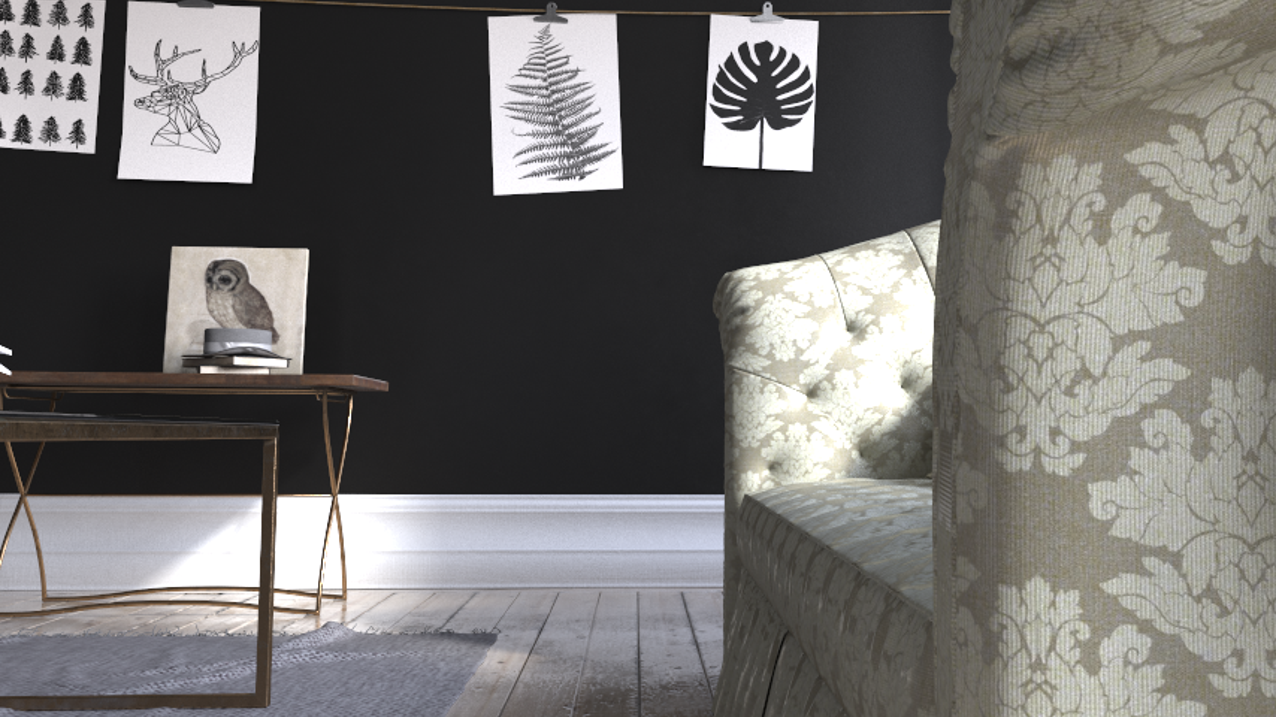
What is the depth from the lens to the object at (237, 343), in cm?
411.3
